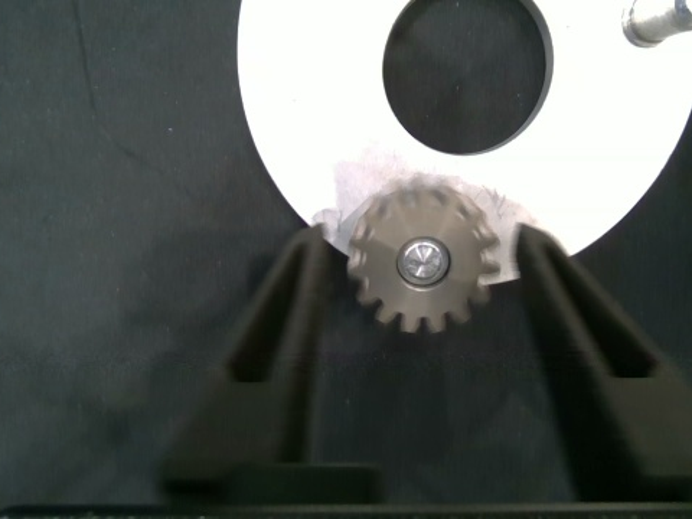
<question>how wide the gear is?</question>
<answer>I'd put it at 3.6 cm.</answer>
<question>Give the depth of the gear relative to the camera.</question>
<answer>Looks like 12.0 cm.</answer>
